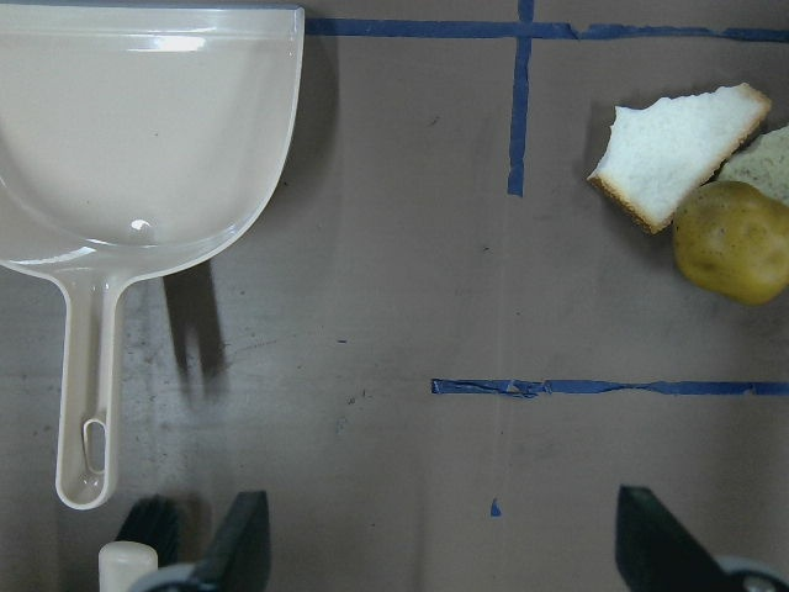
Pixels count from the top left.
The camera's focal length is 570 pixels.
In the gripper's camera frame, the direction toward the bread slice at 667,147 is up.
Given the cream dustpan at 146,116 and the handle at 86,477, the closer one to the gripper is the handle.
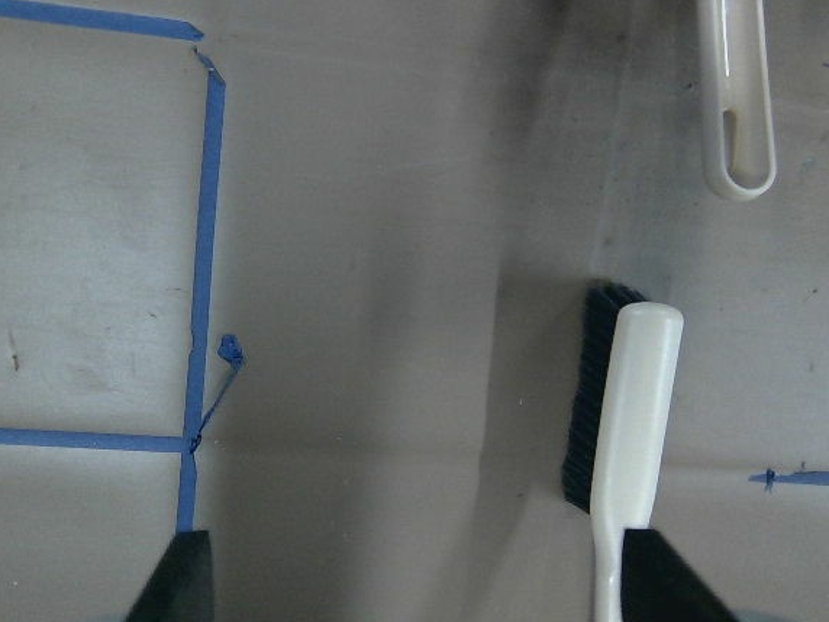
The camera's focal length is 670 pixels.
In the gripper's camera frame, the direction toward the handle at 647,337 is up.
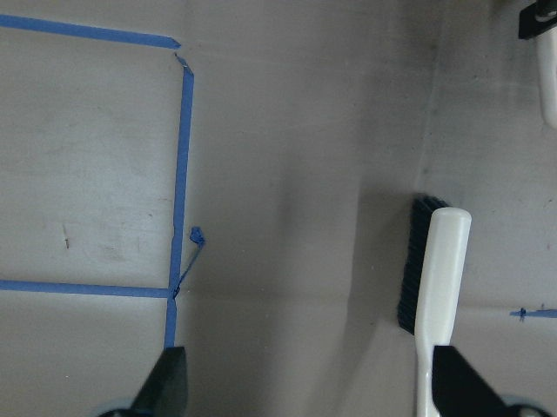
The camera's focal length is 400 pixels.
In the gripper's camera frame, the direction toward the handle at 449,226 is up.
